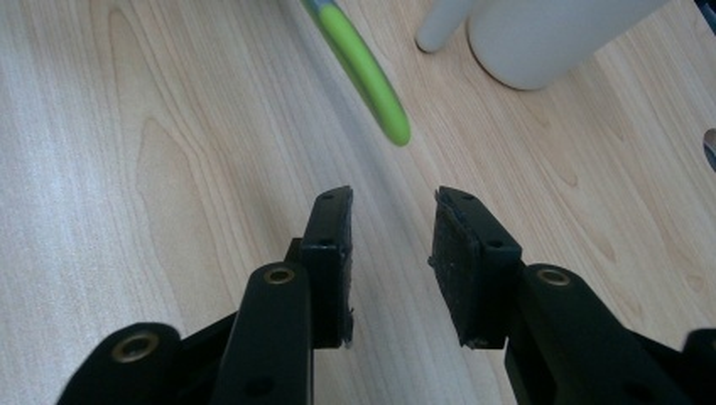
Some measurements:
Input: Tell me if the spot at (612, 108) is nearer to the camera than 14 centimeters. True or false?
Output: False
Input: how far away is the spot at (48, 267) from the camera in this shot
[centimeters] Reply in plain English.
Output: The spot at (48, 267) sits 13.7 centimeters from the camera.
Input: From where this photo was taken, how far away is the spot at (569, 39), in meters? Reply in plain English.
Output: The spot at (569, 39) lies at roughly 0.191 meters from the camera.
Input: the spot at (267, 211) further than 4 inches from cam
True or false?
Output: True
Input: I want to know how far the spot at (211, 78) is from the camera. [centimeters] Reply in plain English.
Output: The spot at (211, 78) sits 17.7 centimeters from the camera.
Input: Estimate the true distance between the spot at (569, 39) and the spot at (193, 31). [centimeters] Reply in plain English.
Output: In the real scene, the spot at (569, 39) and the spot at (193, 31) are separated by 19.3 centimeters, point to point.
